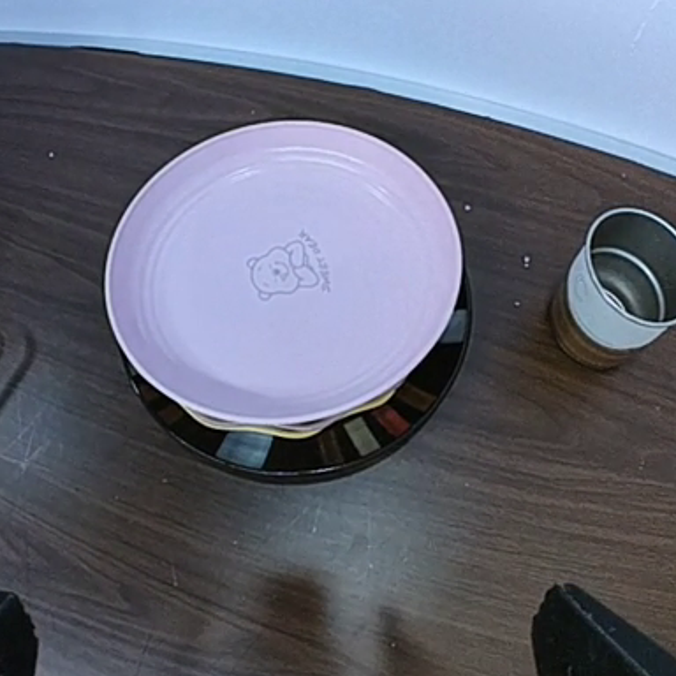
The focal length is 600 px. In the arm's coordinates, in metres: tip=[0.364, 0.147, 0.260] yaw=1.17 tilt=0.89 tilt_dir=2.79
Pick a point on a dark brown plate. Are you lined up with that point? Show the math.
Dark brown plate: at (286, 448)
Where the gripper would land if lowered vertically: (317, 610)
Offset right in the picture ≈ -0.014 m
Offset up in the picture ≈ 0.092 m
Picture right, in the arm's axes = (cos(yaw), sin(yaw)) = (cos(1.17), sin(1.17)) = (0.390, 0.921)
Picture up, in the arm's axes = (-sin(yaw), cos(yaw)) = (-0.921, 0.390)
Move = offset right × picture right + offset up × picture up = -0.014 × (0.390, 0.921) + 0.092 × (-0.921, 0.390) = (-0.090, 0.023) m
Target = tip + move = (0.364, 0.147) + (-0.090, 0.023) = (0.274, 0.170) m
Length of the move = √((-0.090)² + 0.023²) = 0.093 m
Lined up (within 0.02 m)? 0.093 ≥ 0.02, so no
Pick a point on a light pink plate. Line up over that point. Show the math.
Light pink plate: at (286, 266)
Where the gripper would land if lowered vertically: (317, 610)
Offset right in the picture ≈ -0.010 m
Offset up in the picture ≈ 0.190 m
Picture right, in the arm's axes = (cos(yaw), sin(yaw)) = (cos(1.17), sin(1.17)) = (0.390, 0.921)
Picture up, in the arm's axes = (-sin(yaw), cos(yaw)) = (-0.921, 0.390)
Move = offset right × picture right + offset up × picture up = -0.010 × (0.390, 0.921) + 0.190 × (-0.921, 0.390) = (-0.179, 0.065) m
Target = tip + move = (0.364, 0.147) + (-0.179, 0.065) = (0.185, 0.212) m
Length of the move = √((-0.179)² + 0.065²) = 0.190 m
Lined up to begin with (within 0.02 m)? 0.190 ≥ 0.02, so no
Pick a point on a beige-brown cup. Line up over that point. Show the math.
Beige-brown cup: at (624, 286)
Where the gripper would land if lowered vertically: (317, 610)
Offset right in the picture ≈ 0.218 m
Offset up in the picture ≈ 0.185 m
Picture right, in the arm's axes = (cos(yaw), sin(yaw)) = (cos(1.17), sin(1.17)) = (0.390, 0.921)
Picture up, in the arm's axes = (-sin(yaw), cos(yaw)) = (-0.921, 0.390)
Move = offset right × picture right + offset up × picture up = 0.218 × (0.390, 0.921) + 0.185 × (-0.921, 0.390) = (-0.085, 0.273) m
Target = tip + move = (0.364, 0.147) + (-0.085, 0.273) = (0.279, 0.420) m
Length of the move = √((-0.085)² + 0.273²) = 0.286 m
Lined up to begin with (within 0.02 m)? 0.286 ≥ 0.02, so no
